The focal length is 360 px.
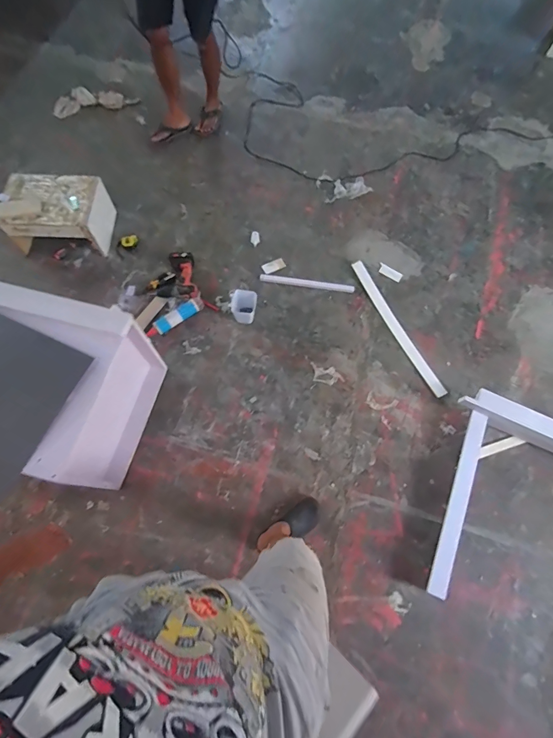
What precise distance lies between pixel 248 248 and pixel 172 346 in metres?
0.710

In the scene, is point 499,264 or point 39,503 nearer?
point 39,503

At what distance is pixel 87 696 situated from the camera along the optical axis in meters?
0.241

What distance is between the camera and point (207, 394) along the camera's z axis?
5.424 ft

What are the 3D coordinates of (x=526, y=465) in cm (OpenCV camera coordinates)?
(110.8, 42.7, 161.1)

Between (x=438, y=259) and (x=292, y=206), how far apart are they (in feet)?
2.858

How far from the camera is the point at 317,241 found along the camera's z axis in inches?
81.35

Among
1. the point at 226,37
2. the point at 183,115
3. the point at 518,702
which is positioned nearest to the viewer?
the point at 518,702

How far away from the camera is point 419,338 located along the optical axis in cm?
180.9

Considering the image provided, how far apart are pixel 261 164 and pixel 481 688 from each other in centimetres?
271.7

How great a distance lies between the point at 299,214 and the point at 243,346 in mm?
904

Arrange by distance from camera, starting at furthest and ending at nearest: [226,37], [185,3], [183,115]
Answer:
[183,115], [226,37], [185,3]

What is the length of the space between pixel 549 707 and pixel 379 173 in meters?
2.659

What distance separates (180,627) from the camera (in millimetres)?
376

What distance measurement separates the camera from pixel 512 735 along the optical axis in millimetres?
1263

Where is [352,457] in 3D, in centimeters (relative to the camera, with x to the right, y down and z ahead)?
(32.8, 38.3, 156.5)

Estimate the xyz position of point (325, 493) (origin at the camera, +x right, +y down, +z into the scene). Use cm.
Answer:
(20.3, 51.9, 151.8)

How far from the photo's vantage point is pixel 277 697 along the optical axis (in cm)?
39.1

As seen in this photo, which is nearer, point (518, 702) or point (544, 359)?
point (518, 702)

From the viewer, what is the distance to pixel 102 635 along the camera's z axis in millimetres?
310

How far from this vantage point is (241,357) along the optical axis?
173.5 centimetres

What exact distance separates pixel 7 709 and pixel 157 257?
201.7 centimetres

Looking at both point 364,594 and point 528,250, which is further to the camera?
point 528,250
